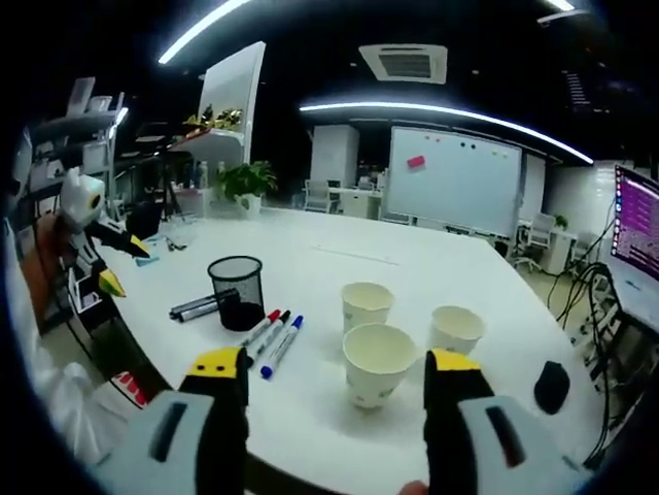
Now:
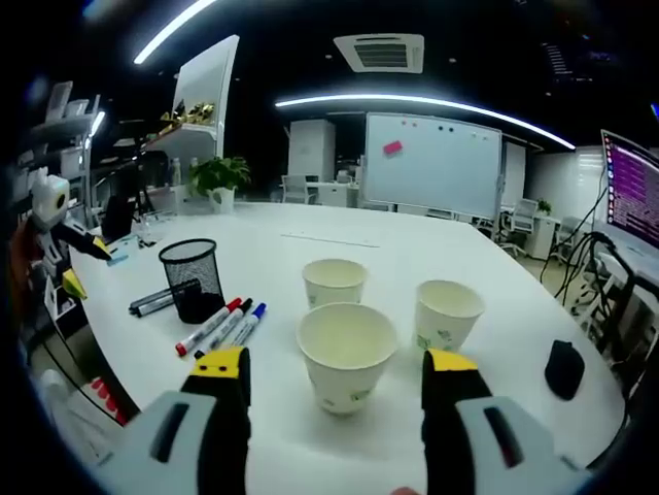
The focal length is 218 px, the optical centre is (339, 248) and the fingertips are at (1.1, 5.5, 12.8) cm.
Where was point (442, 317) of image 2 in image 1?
[450, 337]
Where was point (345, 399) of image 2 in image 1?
[374, 396]
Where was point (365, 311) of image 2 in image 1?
[392, 331]
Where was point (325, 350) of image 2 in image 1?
[362, 359]
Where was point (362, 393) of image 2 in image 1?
[387, 392]
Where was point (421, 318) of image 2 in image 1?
[433, 337]
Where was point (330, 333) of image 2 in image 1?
[364, 346]
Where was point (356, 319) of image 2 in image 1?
[386, 336]
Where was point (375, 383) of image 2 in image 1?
[397, 385]
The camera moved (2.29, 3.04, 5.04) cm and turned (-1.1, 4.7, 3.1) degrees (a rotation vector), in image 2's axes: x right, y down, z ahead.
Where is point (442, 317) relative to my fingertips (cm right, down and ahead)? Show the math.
Match in image 1: (450, 337)
Lens distortion: too large to triangulate
Estimated depth: about 16.4 cm
Right of the camera: about 8.8 cm
Down from the camera: about 5.9 cm
Offset = (right, down, depth) - fingertips = (8.8, 5.9, 16.4) - (1.1, 5.5, 12.8) = (7.7, 0.4, 3.6) cm
Between the fingers? no
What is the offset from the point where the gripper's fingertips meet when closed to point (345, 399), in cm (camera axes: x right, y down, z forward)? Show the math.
Match in image 1: (374, 396)
Lens distortion: too large to triangulate
Estimated depth: about 13.4 cm
Right of the camera: about 0.5 cm
Down from the camera: about 11.3 cm
Offset = (right, down, depth) - fingertips = (0.5, 11.3, 13.4) - (1.1, 5.5, 12.8) = (-0.6, 5.8, 0.6) cm
Between the fingers? no
